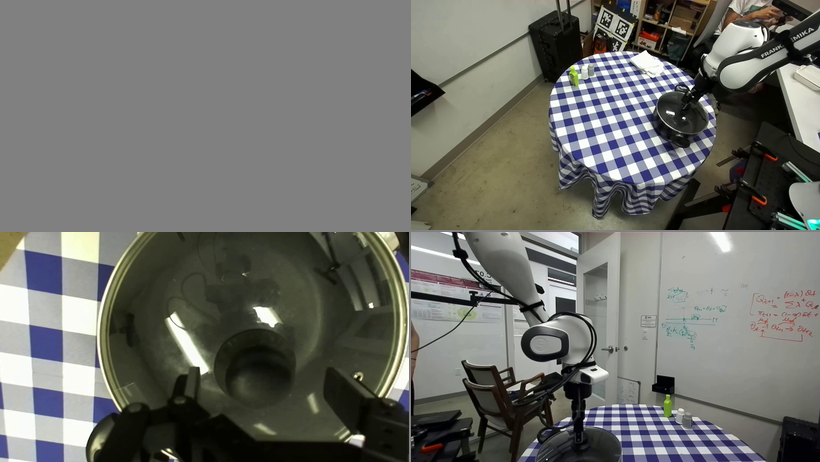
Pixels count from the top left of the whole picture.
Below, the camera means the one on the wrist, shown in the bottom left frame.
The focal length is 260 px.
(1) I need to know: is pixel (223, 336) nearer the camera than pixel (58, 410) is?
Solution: yep
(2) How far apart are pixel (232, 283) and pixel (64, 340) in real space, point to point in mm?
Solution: 219
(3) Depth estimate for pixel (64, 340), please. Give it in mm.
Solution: 329
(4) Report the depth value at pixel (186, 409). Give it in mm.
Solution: 113
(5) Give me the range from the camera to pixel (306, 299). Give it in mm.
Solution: 290
